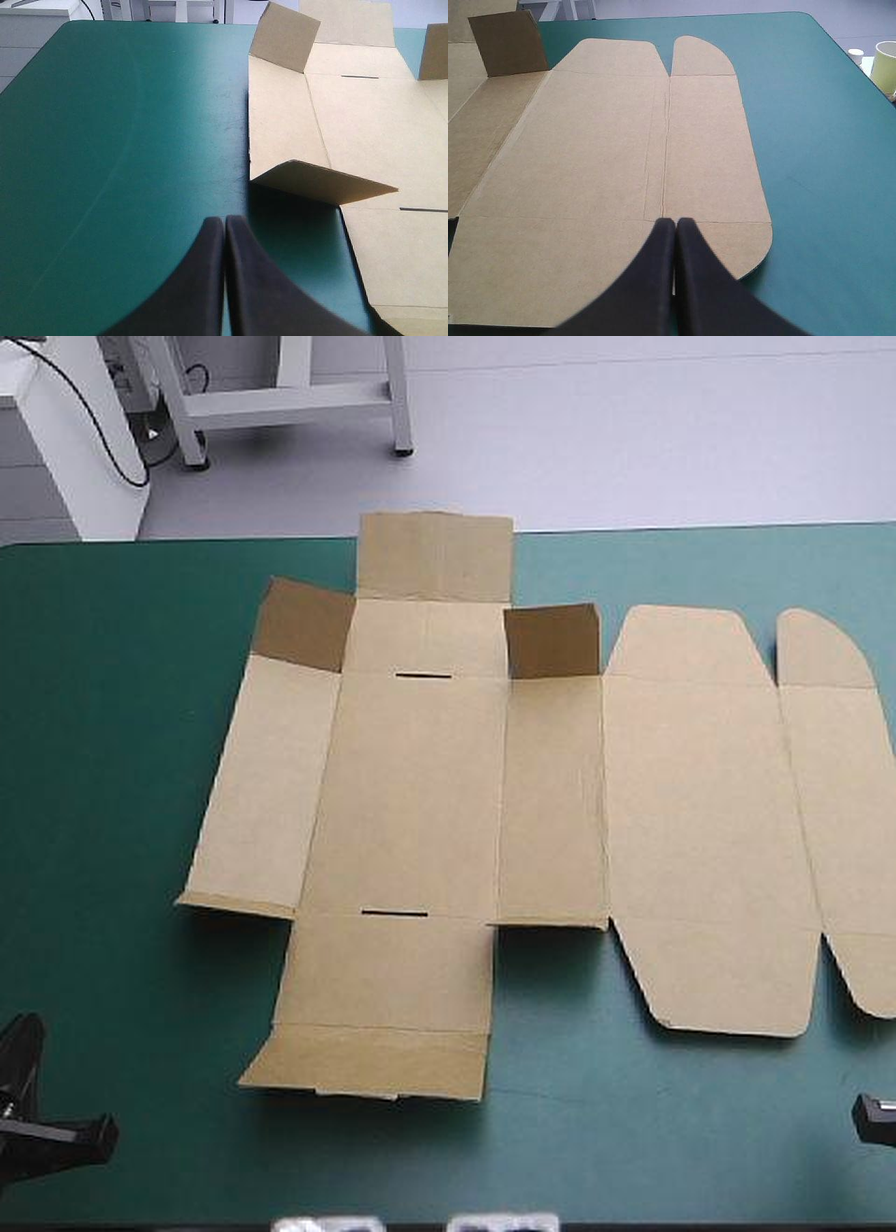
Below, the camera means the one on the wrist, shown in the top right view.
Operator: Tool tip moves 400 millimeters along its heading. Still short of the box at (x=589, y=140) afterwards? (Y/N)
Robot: N.
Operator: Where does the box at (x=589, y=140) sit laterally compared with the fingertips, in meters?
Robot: left: 0.086
